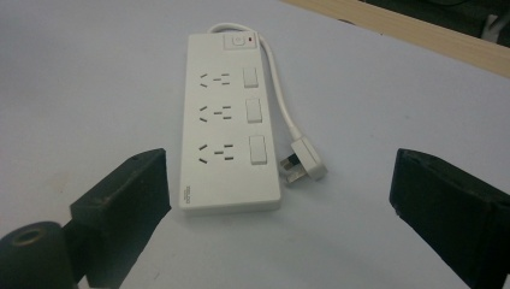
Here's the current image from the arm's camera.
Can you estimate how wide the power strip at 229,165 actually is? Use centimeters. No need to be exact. About 8 cm, judging by the image.
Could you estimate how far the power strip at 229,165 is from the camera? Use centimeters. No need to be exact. 23 cm, roughly.
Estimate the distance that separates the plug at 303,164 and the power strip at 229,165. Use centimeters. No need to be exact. approx 6 cm
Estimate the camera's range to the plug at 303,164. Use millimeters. Depth: 225 mm.
